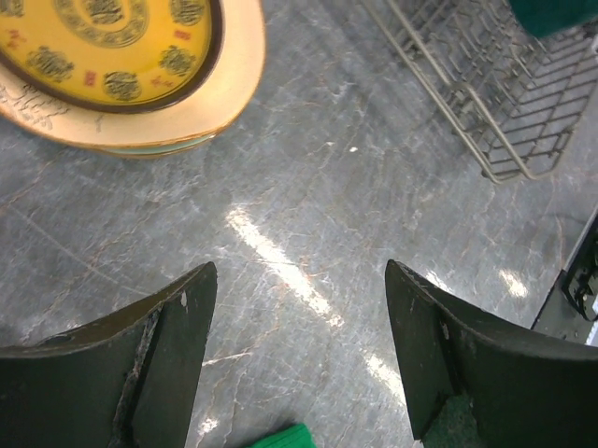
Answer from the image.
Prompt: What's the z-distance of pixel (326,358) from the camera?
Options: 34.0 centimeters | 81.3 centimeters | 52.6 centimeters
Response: 34.0 centimeters

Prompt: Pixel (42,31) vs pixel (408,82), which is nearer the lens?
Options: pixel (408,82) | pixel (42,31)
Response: pixel (42,31)

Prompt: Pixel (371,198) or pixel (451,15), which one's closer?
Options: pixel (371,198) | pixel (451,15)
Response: pixel (371,198)

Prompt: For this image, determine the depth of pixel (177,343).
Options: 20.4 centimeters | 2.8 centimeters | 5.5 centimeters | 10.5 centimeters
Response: 10.5 centimeters

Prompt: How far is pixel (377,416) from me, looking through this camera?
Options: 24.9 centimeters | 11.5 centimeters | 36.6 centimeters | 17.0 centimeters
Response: 36.6 centimeters

